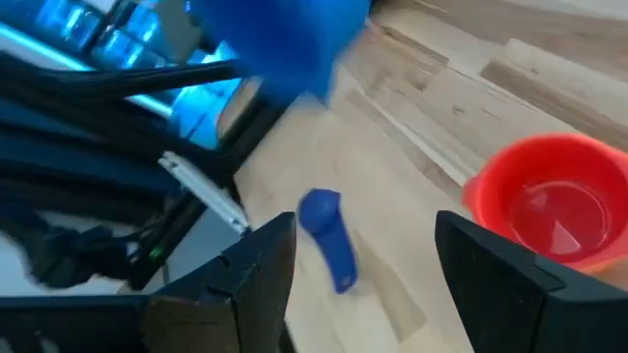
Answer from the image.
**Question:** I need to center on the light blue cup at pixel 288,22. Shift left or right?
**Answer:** Left.

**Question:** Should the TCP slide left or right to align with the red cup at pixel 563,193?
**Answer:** Right.

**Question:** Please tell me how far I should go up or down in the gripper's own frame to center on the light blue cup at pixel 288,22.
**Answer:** Up by 2.5 inches.

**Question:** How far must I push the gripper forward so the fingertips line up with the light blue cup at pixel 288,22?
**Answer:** Approximately 1.6 inches.

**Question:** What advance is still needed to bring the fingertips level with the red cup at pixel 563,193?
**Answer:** Approximately 4.1 inches.

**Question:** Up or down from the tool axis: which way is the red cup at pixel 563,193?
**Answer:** Down.

